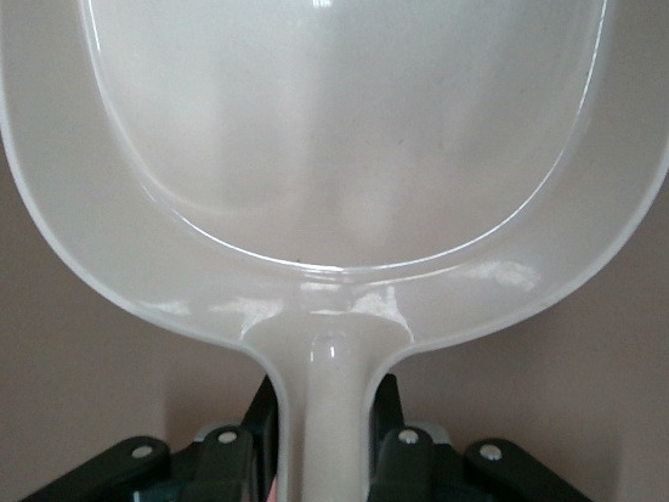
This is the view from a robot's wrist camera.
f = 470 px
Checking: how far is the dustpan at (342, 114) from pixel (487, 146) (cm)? 6.4 cm.
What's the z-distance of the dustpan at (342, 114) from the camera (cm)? 20.5 cm.
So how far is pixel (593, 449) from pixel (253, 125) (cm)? 32.4 cm.
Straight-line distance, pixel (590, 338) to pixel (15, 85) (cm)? 34.9 cm.
